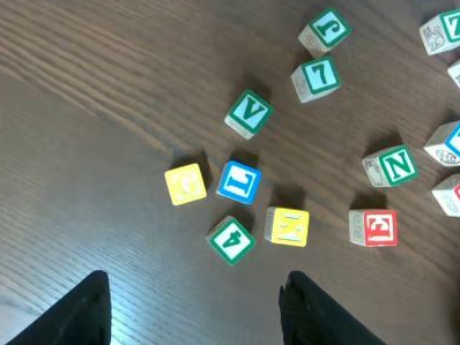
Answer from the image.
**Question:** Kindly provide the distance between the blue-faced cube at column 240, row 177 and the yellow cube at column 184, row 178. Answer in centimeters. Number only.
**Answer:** 4.9

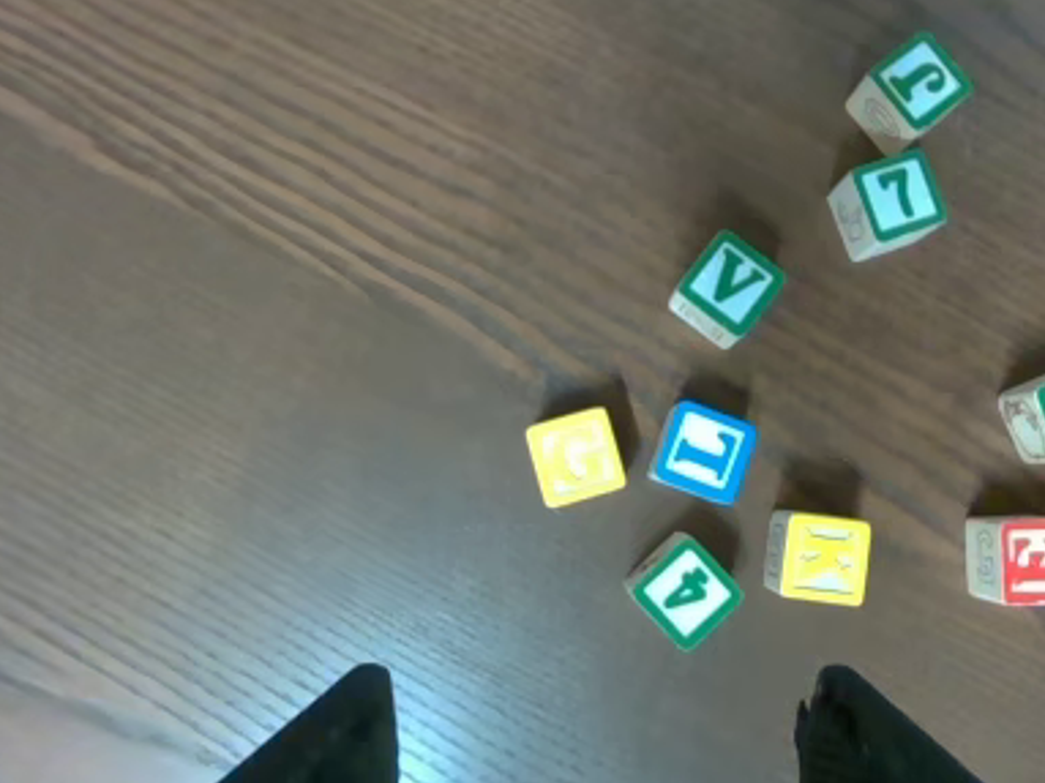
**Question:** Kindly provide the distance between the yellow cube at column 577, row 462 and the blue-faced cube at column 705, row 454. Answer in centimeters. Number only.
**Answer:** 4.6

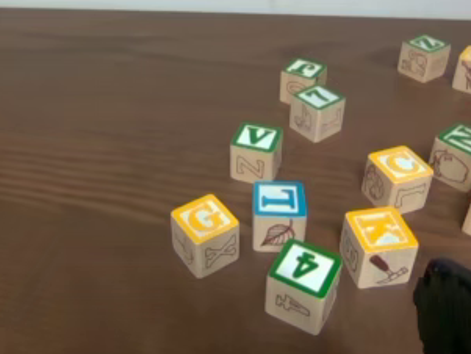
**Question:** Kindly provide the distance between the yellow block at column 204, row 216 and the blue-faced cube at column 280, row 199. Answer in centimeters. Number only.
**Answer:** 4.7

